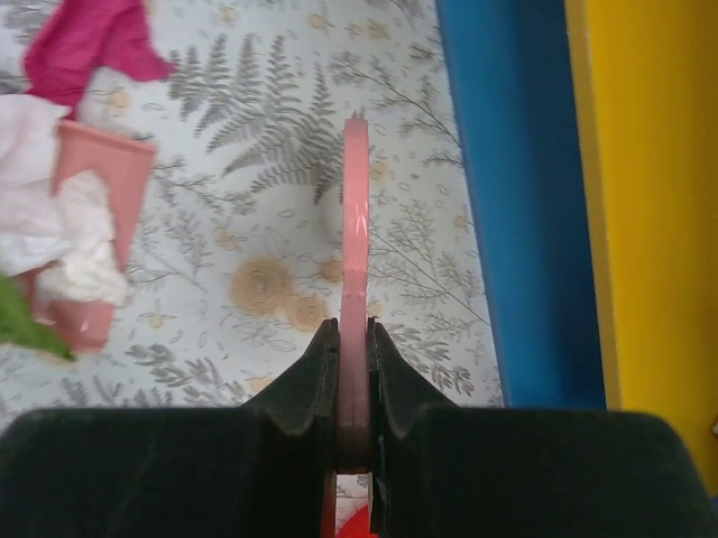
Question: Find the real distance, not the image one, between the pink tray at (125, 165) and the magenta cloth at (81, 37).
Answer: About 3.0 inches.

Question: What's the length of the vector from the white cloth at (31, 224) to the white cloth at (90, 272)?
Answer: Close to 1.7 inches.

